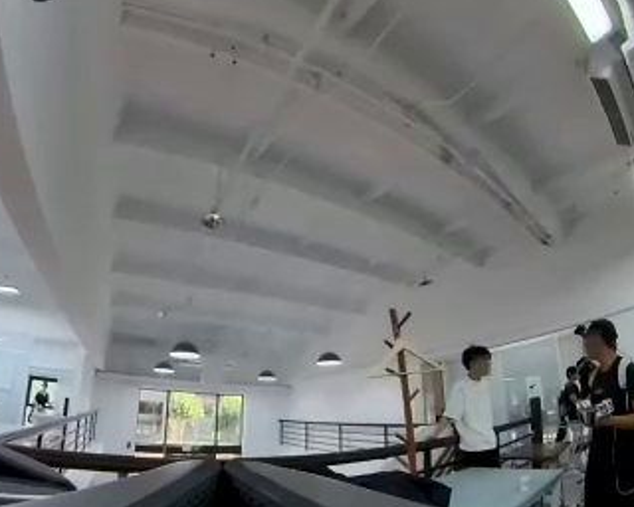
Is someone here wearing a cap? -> Yes, the person at the far right is wearing a dark cap.
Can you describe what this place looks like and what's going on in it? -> This is a bright indoor space with white walls, a high white ceiling with exposed beams, and dark hanging lamps. A few people are on the right near a pale tabletop and a wooden coat stand, with dark railings nearby. Windows at the far end show greenery outside.
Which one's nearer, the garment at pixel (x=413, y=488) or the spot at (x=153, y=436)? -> The garment at pixel (x=413, y=488).
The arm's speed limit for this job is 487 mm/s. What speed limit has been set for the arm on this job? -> The arm's speed limit is set to 487 mm/s.
